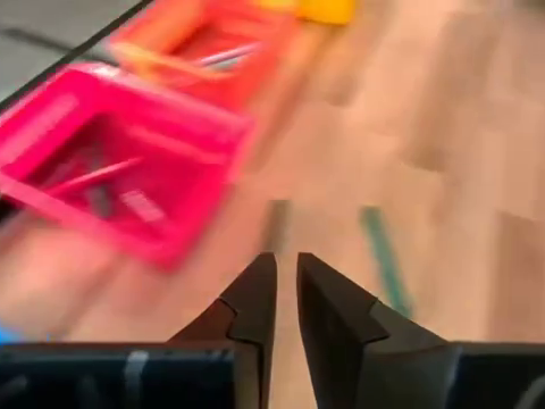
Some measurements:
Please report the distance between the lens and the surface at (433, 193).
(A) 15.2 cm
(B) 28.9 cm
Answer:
B
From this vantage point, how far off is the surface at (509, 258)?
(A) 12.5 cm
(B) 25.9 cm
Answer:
B
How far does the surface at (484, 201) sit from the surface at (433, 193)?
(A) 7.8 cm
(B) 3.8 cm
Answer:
B
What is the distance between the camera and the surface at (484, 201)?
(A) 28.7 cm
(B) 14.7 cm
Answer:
A
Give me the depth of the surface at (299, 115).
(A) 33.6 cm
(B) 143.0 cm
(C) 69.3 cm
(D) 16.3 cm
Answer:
A
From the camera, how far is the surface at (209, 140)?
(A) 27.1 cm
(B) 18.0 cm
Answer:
A
